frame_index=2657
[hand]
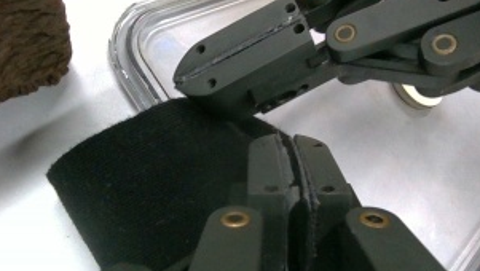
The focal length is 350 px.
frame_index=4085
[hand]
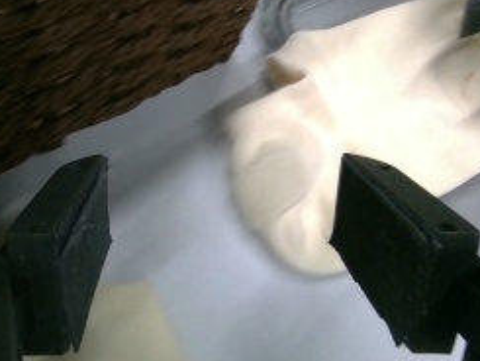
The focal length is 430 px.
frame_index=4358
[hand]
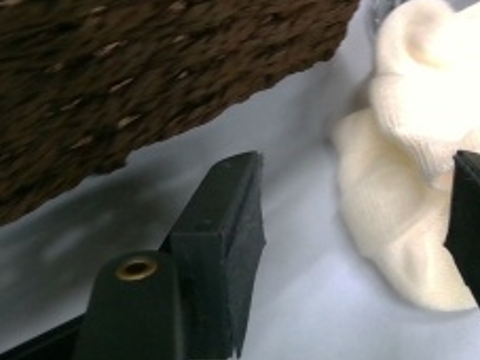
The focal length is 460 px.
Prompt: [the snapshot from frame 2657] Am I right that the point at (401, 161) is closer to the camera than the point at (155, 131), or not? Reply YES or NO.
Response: NO

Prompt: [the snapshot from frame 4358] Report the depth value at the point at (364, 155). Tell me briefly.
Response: Around 5.2 inches.

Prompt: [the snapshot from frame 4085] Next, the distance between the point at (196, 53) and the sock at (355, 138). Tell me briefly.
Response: Just about 2.7 inches.

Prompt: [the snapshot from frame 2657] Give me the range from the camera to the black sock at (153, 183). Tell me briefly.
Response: About 3.5 inches from the camera.

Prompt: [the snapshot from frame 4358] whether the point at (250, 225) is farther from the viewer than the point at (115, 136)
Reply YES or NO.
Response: NO

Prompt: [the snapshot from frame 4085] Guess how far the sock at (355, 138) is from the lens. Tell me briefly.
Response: Estimated at 6.7 inches.

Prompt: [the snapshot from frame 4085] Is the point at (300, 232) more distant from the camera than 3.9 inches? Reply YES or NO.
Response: YES

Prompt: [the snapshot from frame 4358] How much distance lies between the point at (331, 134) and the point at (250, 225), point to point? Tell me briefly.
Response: I'd say 2.6 inches.

